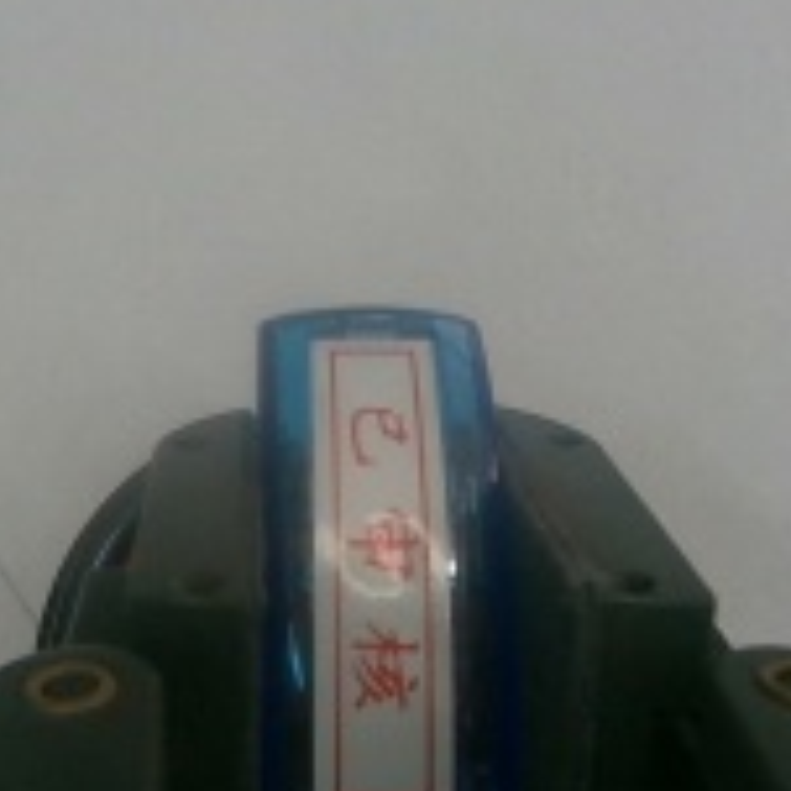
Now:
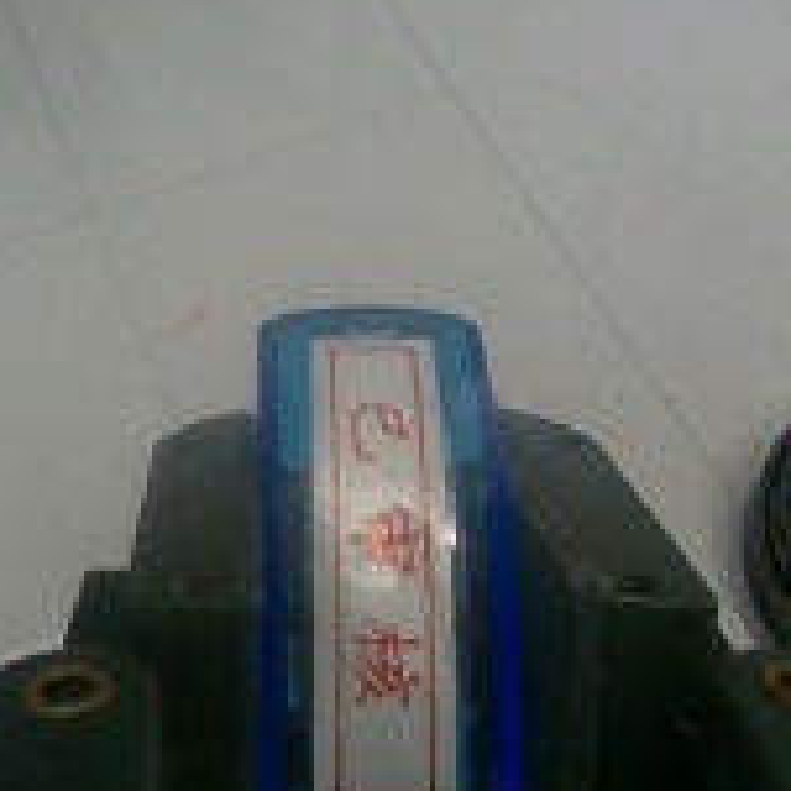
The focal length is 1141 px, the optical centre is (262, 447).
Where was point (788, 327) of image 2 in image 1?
[117, 343]
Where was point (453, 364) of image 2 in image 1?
moved
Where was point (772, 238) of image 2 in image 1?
[97, 206]
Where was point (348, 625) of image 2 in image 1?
moved
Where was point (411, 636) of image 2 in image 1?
moved
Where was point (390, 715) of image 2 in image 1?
moved
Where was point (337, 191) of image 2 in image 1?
out of view
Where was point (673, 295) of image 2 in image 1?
out of view
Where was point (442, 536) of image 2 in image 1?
moved
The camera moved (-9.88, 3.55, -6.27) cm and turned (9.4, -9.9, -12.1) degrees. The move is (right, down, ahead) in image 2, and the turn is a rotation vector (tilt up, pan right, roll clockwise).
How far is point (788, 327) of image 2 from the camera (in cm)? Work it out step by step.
Match in image 1: (117, 343)
Lens distortion: small
Corrected for the turn = (117, 343) rotated by (-9.4, 9.9, 12.1) degrees = (319, 523)
Parallax in x = 319 − 788 = -469 px
Pixels from centre = 319 − 262 = 57 px
Depth = (focal length × move right − pixels from centre × move ahead) ÷ parallax = (1141 × (-9.88) − 57 × (-6.27)) ÷ (-469) = (-11273.08 − (-357.39)) ÷ (-469) = -10915.69 ÷ (-469) = 23.3 cm
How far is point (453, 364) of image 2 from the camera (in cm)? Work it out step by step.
Match in image 1: it moved, so can't triangulate
Estimated depth ≈ 9.1 cm
